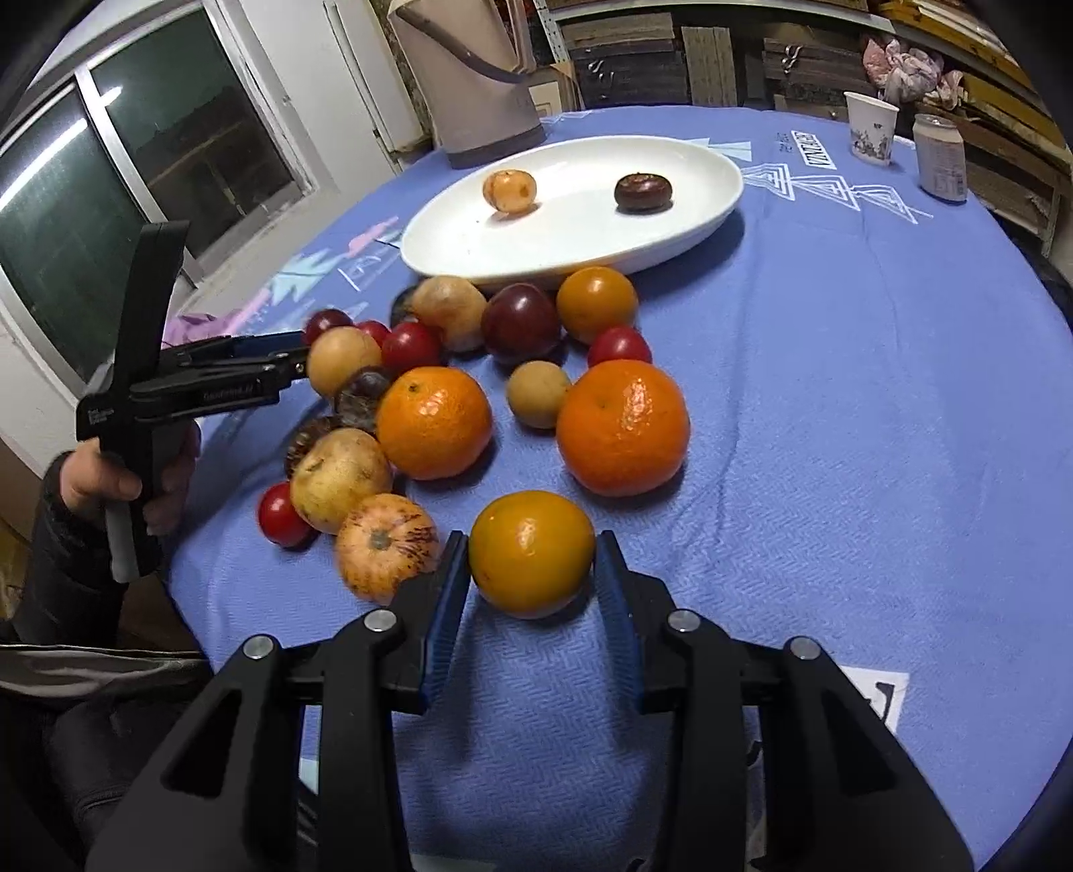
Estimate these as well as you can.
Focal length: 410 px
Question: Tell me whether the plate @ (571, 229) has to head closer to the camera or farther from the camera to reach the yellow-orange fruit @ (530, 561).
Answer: closer

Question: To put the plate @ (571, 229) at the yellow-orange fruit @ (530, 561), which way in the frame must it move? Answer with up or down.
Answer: down

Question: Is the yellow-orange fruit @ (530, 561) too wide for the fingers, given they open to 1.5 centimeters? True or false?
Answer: true

